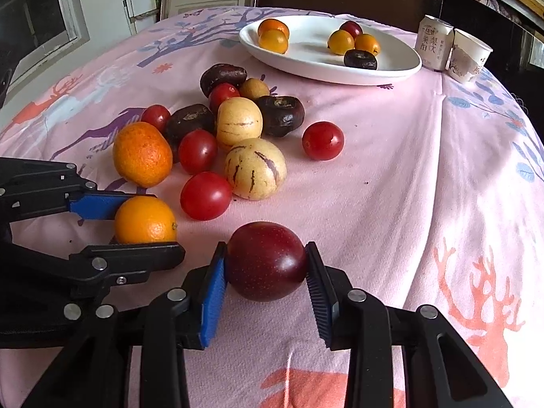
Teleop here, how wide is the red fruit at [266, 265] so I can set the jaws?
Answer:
1.4 inches.
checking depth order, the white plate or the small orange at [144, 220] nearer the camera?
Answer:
The small orange.
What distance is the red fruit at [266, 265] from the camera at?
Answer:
3.8 inches.
